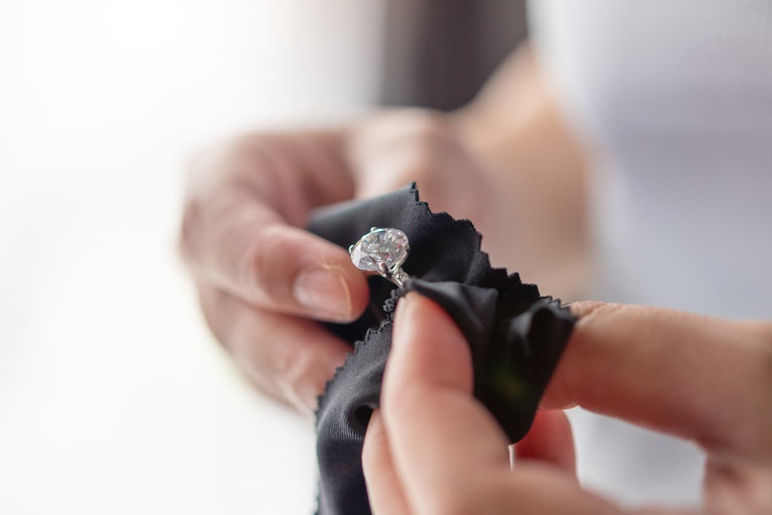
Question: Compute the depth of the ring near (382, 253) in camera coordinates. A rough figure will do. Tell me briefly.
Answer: Somewhere near 192 mm.

